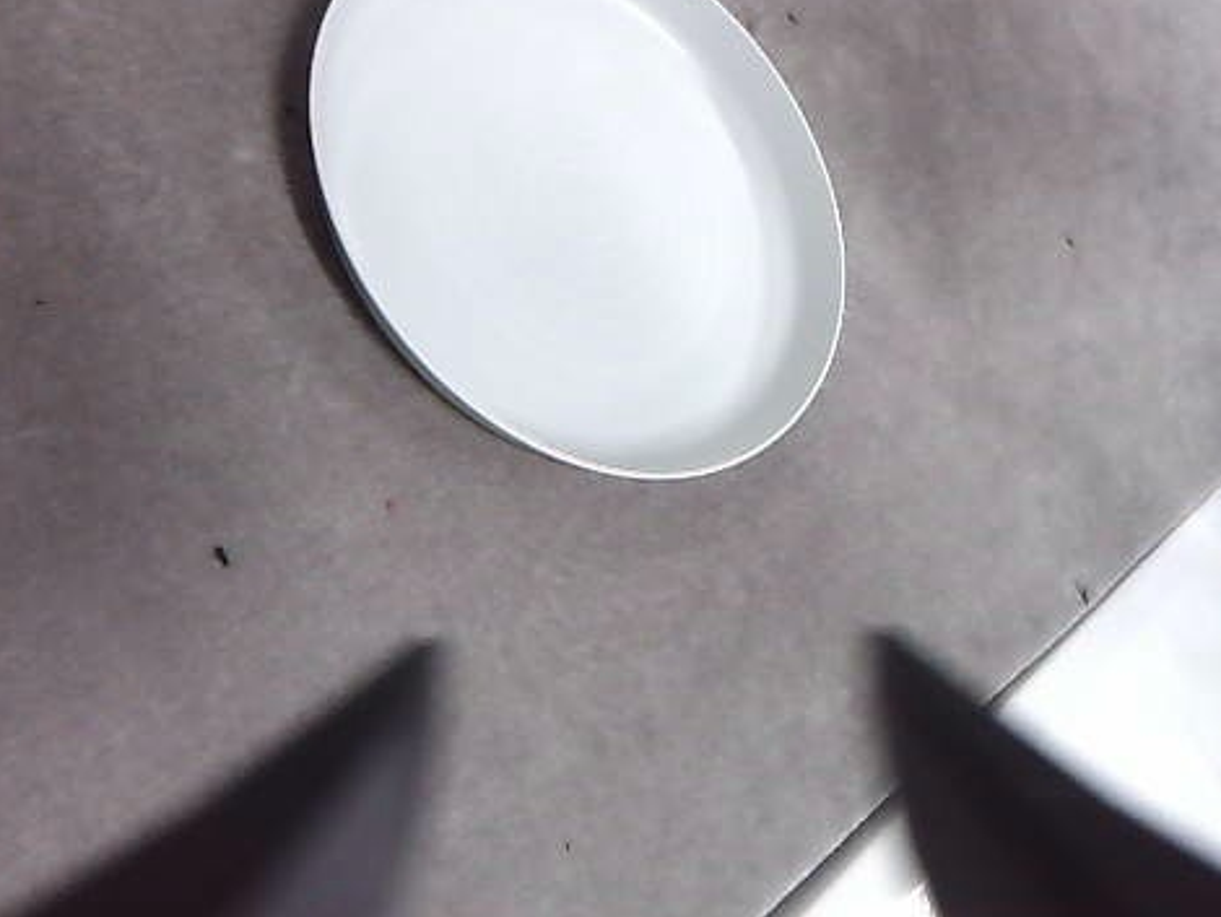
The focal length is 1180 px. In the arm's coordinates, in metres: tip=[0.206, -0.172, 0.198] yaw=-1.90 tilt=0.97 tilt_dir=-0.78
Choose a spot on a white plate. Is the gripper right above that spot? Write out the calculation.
White plate: at (575, 188)
Spot straight below the gripper: (231, 841)
Gap right in the picture ≈ 0.069 m
Gap up in the picture ≈ 0.192 m
Picture right, in the arm's axes = (cos(yaw), sin(yaw)) = (cos(-1.90), sin(-1.90)) = (-0.323, -0.946)
Picture up, in the arm's axes = (-sin(yaw), cos(yaw)) = (0.946, -0.323)
Move = gap right × picture right + gap up × picture up = 0.069 × (-0.323, -0.946) + 0.192 × (0.946, -0.323) = (0.159, -0.127) m
Goal = tip + move = (0.206, -0.172) + (0.159, -0.127) = (0.365, -0.299) m
Length of the move = √(0.159² + (-0.127)²) = 0.203 m
Lined up (within 0.02 m)? 0.203 ≥ 0.02, so no
